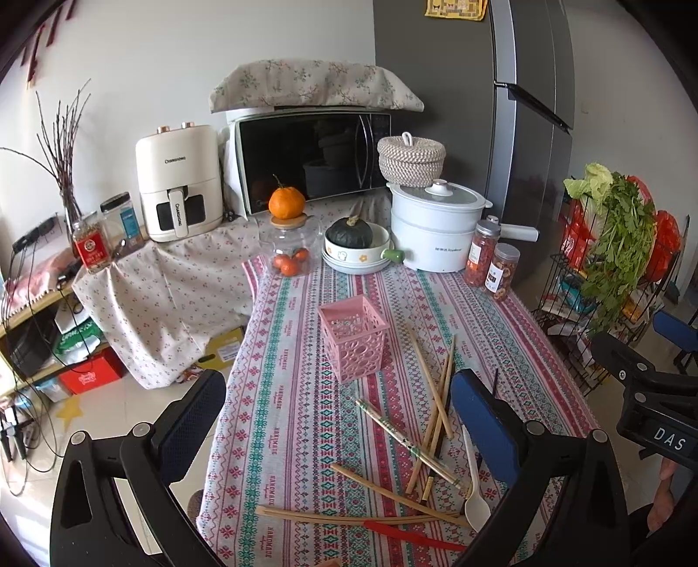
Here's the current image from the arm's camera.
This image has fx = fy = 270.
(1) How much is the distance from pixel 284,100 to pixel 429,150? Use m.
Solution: 0.354 meters
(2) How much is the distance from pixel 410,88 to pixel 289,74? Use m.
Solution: 0.528 meters
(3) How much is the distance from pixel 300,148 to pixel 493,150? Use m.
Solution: 0.556 meters
